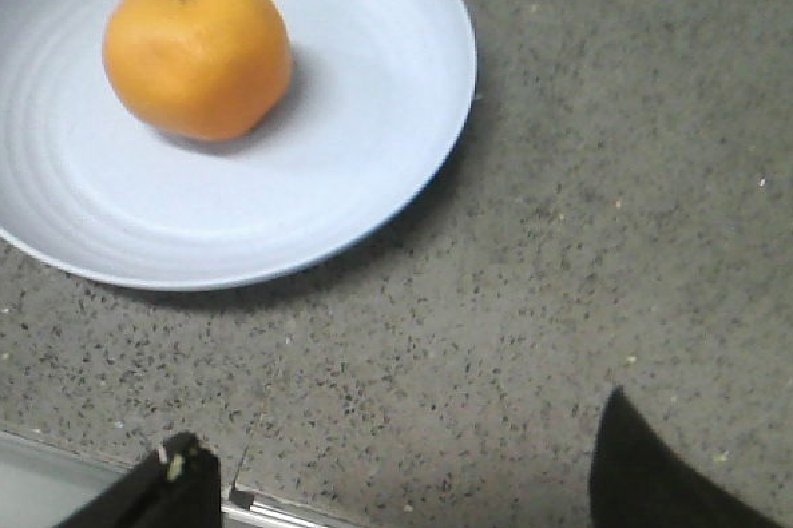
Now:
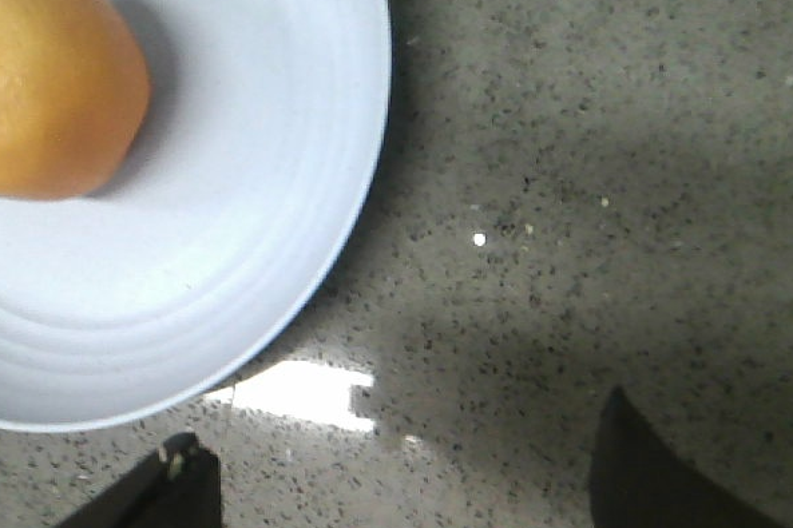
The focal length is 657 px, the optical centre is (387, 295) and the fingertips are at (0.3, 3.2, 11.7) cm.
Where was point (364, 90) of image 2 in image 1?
[447, 106]
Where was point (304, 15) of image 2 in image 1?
[403, 64]
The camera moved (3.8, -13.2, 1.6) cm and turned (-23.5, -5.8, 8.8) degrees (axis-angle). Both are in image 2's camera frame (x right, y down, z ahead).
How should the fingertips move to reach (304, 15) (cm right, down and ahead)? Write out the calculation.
Match in image 1: (403, 64)
Lens distortion: small
Without the rotation = (403, 64) rotated by (23.5, 5.8, -8.8) degrees = (414, -322)
Parallax in y = -322 − 15 = -337 px
Pixels from centre = -322 − 295 = -617 px
Depth = (focal length × move down − pixels from centre × move ahead) ÷ parallax = (657 × (-13.2) − (-617) × 1.6) ÷ (-337) = (-8672.4 − (-987.2)) ÷ (-337) = -7685.2 ÷ (-337) = 22.8 cm
Right of the camera = (x − centre x) × depth ÷ focal length = (304 − 387) × 22.8 ÷ 657 = -2.9 cm
Down from the camera = (y − centre y) × depth ÷ focal length = (15 − 295) × 22.8 ÷ 657 = -9.7 cm
From the fingertips = (right, down, depth) − fingertips = (-2.9, -9.7, 22.8) − (0.3, 3.2, 11.7) = (-3.2, -12.9, 11.1) cm
Between the fingers? no
